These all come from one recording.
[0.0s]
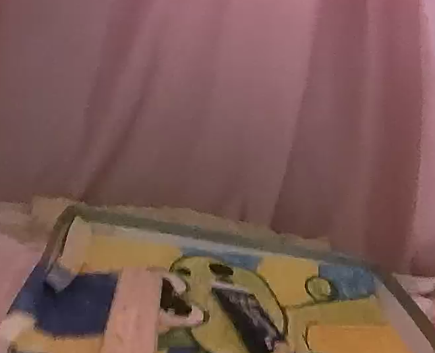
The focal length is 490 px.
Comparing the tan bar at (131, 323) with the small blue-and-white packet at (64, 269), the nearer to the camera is the tan bar.
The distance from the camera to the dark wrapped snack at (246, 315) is 41.3 centimeters.
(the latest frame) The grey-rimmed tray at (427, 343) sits 41.2 centimeters from the camera.
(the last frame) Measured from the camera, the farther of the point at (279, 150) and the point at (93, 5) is the point at (279, 150).
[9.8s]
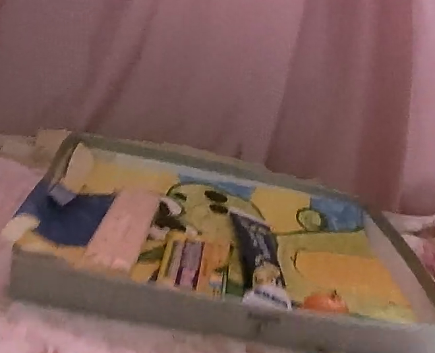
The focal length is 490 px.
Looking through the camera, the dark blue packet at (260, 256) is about 40.3 centimeters away.
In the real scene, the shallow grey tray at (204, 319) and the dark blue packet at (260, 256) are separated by 10.7 centimeters, point to point.
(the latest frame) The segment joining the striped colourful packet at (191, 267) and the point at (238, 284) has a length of 3.9 centimeters.
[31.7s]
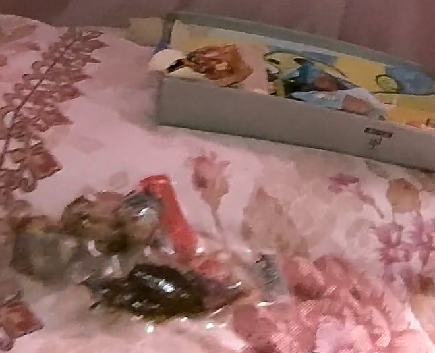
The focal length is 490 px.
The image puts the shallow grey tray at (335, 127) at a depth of 36.1 centimeters.
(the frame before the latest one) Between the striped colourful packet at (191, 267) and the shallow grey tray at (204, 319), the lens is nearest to the shallow grey tray.
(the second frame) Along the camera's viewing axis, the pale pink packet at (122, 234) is 34.9 centimeters out.
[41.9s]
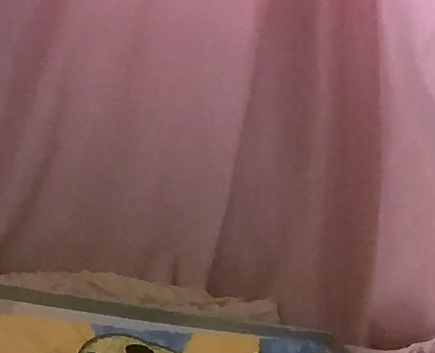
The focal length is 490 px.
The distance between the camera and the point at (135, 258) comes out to 53.1 centimeters.
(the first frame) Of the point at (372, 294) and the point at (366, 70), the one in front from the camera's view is the point at (372, 294).
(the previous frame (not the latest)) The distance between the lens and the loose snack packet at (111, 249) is 24.9 centimeters.
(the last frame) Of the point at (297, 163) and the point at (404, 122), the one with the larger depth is the point at (297, 163).
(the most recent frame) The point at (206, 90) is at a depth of 49.0 centimeters.
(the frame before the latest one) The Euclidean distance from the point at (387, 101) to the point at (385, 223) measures 23.0 centimeters.
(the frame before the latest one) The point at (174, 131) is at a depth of 34.6 centimeters.
